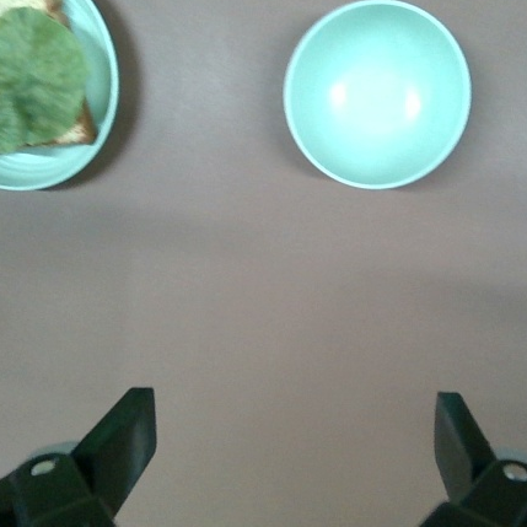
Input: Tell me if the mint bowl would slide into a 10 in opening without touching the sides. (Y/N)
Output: Y
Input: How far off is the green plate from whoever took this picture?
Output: 16.2 in
